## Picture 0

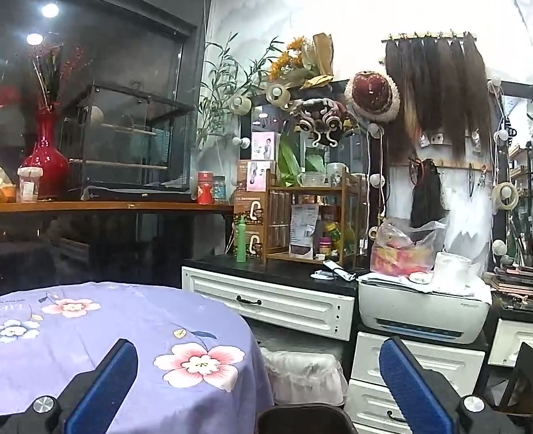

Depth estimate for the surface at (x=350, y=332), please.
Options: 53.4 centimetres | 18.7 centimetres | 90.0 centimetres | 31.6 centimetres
90.0 centimetres
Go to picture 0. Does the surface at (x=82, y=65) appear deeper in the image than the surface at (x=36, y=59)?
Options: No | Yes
Yes
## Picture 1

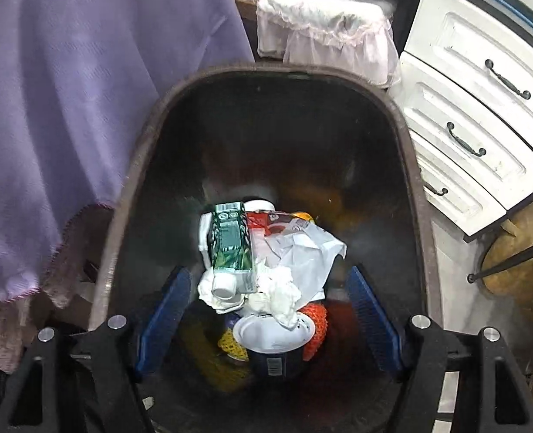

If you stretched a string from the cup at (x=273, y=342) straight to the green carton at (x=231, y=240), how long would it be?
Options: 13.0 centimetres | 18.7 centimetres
13.0 centimetres
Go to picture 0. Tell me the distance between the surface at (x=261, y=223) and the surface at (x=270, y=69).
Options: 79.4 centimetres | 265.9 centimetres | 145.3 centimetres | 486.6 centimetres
79.4 centimetres
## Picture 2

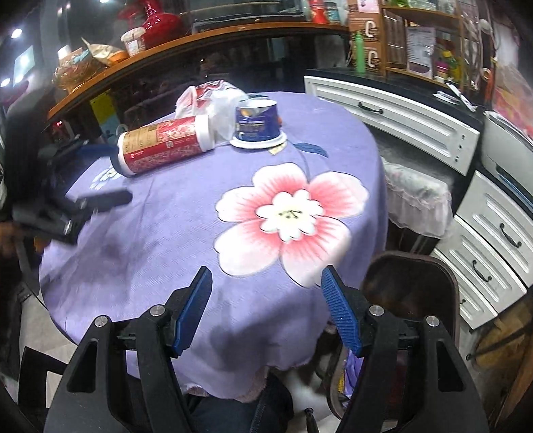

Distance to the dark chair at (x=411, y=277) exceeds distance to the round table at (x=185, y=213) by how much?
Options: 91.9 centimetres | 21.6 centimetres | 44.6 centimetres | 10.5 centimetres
10.5 centimetres
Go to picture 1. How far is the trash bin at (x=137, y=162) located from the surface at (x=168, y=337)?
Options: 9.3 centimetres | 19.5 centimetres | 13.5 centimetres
13.5 centimetres
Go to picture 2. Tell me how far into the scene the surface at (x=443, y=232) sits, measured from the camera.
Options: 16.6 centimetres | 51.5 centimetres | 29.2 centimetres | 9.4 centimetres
51.5 centimetres
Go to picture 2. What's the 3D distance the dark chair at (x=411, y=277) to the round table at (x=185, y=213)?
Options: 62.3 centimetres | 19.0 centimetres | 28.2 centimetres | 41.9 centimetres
41.9 centimetres
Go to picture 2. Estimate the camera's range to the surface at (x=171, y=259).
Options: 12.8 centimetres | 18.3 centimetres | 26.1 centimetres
18.3 centimetres
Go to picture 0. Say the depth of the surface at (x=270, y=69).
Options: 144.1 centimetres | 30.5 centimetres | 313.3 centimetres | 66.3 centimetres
144.1 centimetres
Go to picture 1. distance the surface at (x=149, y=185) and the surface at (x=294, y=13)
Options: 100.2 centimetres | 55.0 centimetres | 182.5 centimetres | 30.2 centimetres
55.0 centimetres
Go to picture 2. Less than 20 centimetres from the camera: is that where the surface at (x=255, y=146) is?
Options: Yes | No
No
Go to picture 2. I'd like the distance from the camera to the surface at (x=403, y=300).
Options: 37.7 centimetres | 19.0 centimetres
37.7 centimetres
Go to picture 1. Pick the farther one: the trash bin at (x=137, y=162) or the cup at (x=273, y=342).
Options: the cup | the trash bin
the cup
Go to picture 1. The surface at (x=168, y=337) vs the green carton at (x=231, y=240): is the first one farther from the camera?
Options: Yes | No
No
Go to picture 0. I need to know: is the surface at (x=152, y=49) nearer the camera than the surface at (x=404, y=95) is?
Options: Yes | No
No
